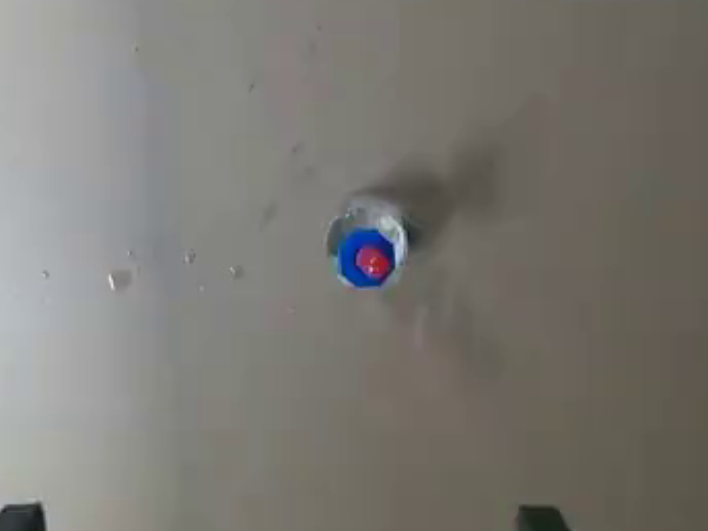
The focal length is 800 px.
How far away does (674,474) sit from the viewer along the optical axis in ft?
2.075

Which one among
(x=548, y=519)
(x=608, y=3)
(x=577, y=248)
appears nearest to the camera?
(x=548, y=519)

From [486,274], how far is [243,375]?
19.8 cm

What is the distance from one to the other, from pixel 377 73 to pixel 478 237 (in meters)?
0.140

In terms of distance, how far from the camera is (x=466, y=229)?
1.924 feet

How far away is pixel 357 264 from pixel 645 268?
244 mm

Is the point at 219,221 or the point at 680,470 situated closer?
the point at 219,221

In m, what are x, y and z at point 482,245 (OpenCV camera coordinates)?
(0.094, -0.015, 0.589)

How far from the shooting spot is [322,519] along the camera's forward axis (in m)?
0.636

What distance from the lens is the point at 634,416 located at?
24.46 inches

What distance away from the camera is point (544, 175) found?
57.9 centimetres

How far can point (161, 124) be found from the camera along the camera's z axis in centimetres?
56.5

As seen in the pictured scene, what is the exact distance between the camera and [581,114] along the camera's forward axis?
0.569m

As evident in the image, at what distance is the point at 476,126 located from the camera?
0.570 metres

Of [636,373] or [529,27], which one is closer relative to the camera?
[529,27]

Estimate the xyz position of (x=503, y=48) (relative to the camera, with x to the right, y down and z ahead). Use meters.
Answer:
(0.105, -0.153, 0.558)

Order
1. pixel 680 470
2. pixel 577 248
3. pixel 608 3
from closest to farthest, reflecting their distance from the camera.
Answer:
pixel 608 3 → pixel 577 248 → pixel 680 470

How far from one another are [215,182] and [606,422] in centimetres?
34.9

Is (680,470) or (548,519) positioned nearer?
(548,519)

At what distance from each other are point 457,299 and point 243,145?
19.4 centimetres

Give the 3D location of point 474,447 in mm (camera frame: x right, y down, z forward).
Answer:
(93, 141, 625)

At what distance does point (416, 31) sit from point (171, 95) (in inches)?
7.05

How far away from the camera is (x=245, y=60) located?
55.7 centimetres
